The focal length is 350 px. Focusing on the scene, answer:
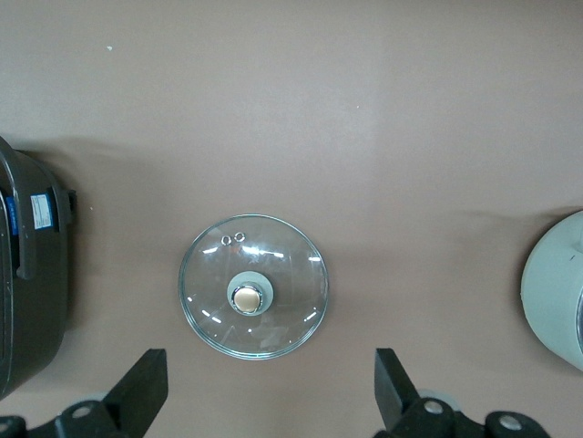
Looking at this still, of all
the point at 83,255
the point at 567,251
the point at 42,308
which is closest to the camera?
the point at 567,251

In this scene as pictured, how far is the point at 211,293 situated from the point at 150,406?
0.44 m

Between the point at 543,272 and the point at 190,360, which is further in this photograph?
the point at 190,360

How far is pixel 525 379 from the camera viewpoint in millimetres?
572

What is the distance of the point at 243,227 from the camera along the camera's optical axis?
1.823 feet

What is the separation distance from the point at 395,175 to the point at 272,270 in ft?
0.79

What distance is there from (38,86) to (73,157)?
0.12 metres

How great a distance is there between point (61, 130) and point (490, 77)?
65.8 centimetres

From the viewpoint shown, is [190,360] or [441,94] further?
[190,360]

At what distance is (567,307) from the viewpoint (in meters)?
0.43

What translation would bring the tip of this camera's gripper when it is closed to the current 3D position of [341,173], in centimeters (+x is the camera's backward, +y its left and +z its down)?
(-37.8, -8.2, -13.7)

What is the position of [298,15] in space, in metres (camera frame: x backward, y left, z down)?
(-0.516, -0.006, -0.304)

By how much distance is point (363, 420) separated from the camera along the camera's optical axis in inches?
23.20

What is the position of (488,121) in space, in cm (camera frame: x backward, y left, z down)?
(-52.6, -29.2, -15.2)

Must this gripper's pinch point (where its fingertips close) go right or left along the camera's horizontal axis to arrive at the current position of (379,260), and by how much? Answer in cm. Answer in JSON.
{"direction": "right", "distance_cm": 14.4}

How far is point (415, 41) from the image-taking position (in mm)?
516

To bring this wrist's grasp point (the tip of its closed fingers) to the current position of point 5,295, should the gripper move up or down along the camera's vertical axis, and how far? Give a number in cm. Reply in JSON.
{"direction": "down", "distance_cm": 2.6}

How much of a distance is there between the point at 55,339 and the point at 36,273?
0.12 metres

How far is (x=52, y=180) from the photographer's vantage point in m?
0.51

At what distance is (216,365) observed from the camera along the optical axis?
23.07 inches

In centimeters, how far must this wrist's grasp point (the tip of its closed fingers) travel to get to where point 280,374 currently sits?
46.1

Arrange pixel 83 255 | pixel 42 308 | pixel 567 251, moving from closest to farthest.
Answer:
pixel 567 251 → pixel 42 308 → pixel 83 255

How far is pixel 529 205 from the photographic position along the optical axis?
0.54 metres

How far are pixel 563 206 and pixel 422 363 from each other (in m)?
0.33

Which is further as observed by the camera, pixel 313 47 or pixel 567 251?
pixel 313 47

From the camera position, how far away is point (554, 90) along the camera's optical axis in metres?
0.52

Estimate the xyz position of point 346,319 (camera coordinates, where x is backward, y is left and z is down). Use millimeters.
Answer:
(-569, -84, 156)
